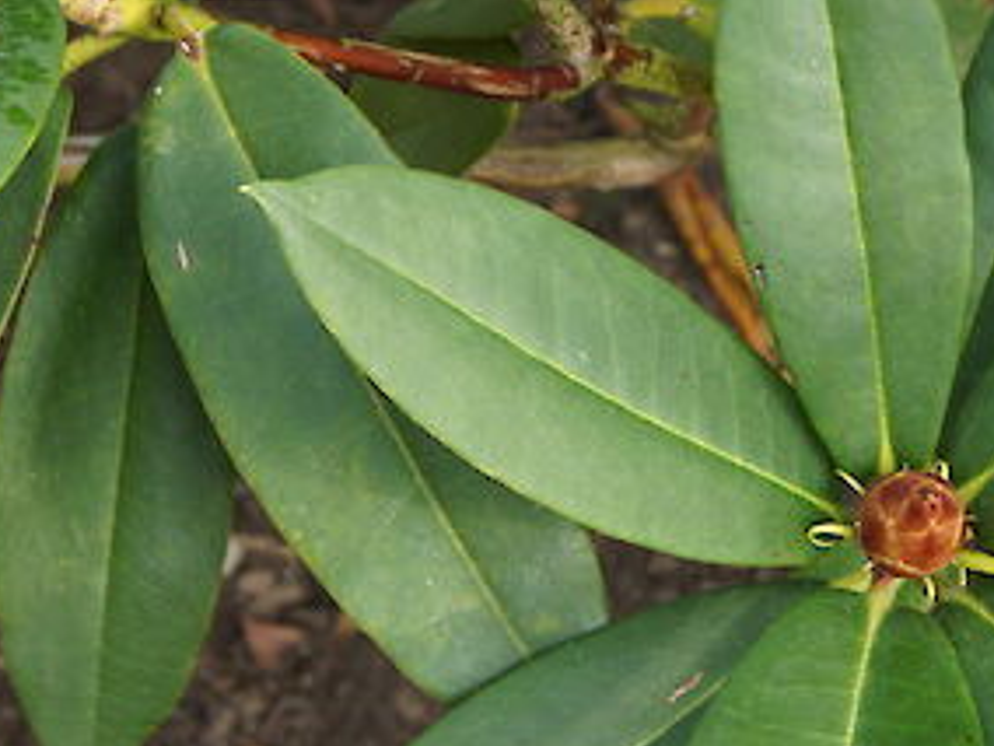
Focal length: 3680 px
Tell me the distance from the viewpoint to the green leaf at pixel (99, 495). I need it in centimeters.
60.0
what is distance of the plant stem at pixel (428, 68) to the camera
I need it in centimeters.
58.2
The plant stem at pixel (428, 68) to the green leaf at pixel (99, 495), how far? I need it in centimeters.
8.9
Guess how far pixel (92, 548) is from the lens. I need it in centimeters.
60.2
Could you estimate how far pixel (876, 415) is from the camera? I need it in centimeters.
54.4
So how far away from us is pixel (607, 422) in this picture? I need it in centimeters.
51.9
In this picture, how far from the camera is pixel (806, 15)? I need it in centimeters.
52.4
